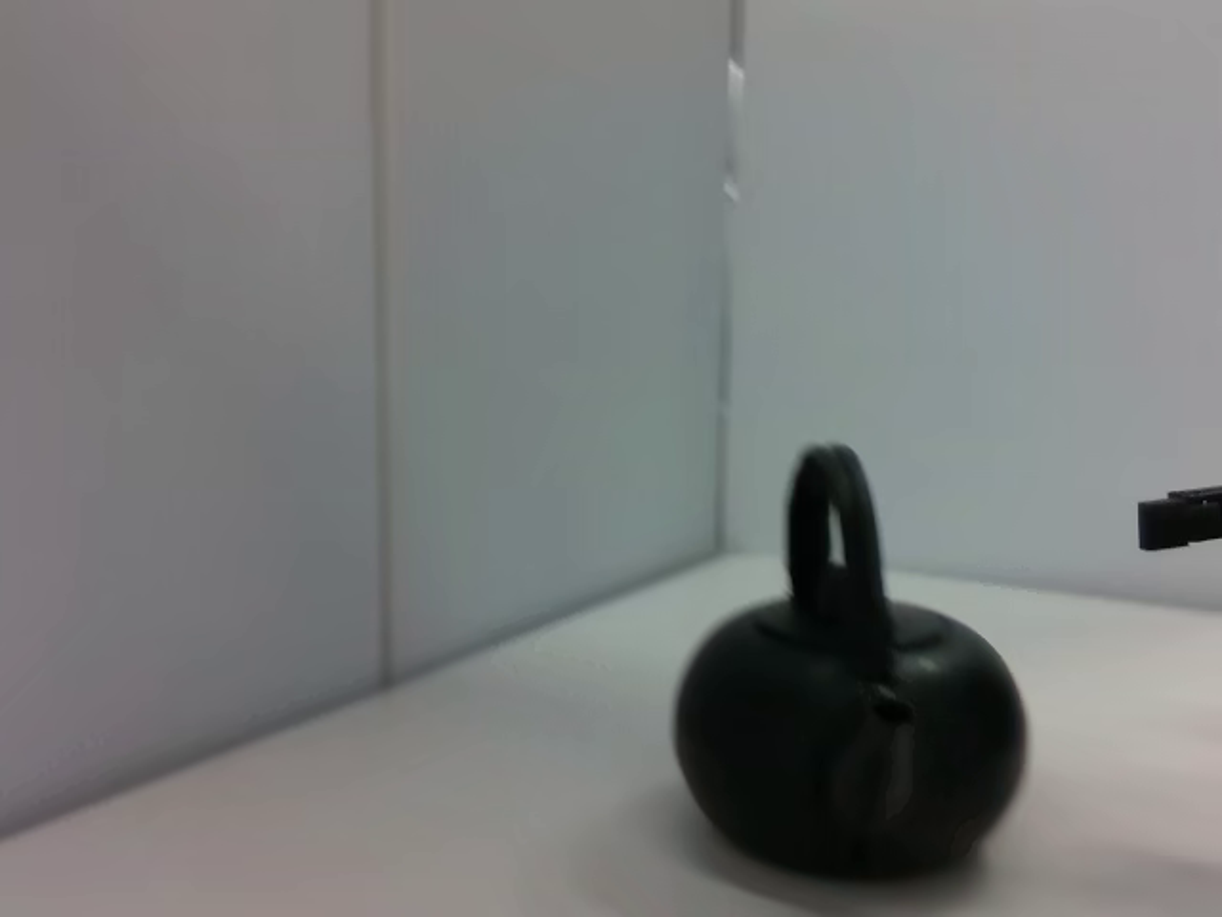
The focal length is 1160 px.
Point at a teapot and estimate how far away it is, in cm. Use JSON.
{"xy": [850, 734], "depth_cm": 39.0}
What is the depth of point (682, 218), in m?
0.85
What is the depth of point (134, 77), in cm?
48.8
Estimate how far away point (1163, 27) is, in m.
0.75
